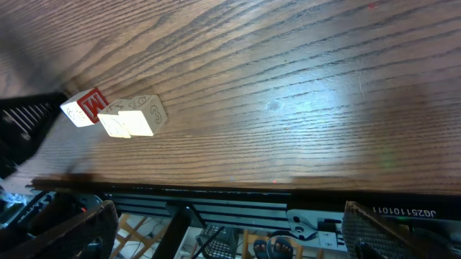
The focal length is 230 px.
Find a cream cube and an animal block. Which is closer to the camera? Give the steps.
Cream cube: pixel (142, 116), depth ≈ 21.7 cm
Animal block: pixel (82, 107), depth ≈ 24.0 cm
Comparison: 21.7 < 24.0
Closer: cream cube
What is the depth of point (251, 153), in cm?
24.4
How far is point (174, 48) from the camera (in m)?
0.196
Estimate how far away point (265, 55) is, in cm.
17.5
